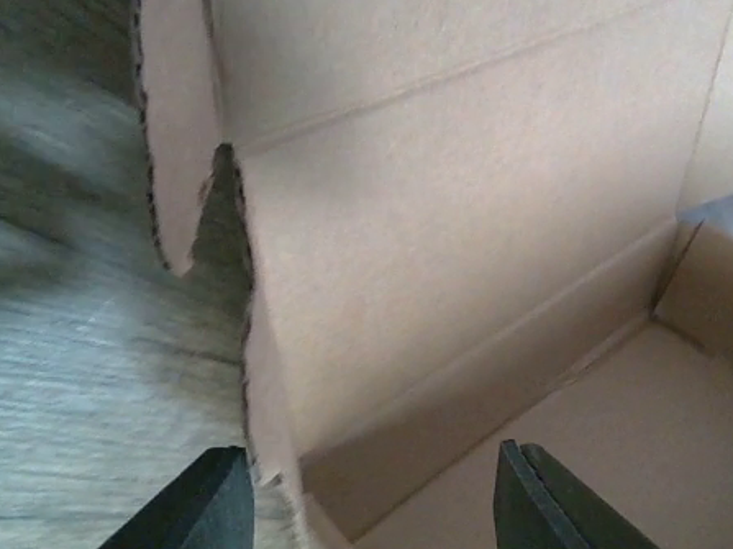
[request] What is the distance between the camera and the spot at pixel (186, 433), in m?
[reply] 0.137 meters.
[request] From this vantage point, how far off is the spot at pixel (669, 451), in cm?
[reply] 22.3 centimeters.
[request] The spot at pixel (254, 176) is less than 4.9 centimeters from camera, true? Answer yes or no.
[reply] No.
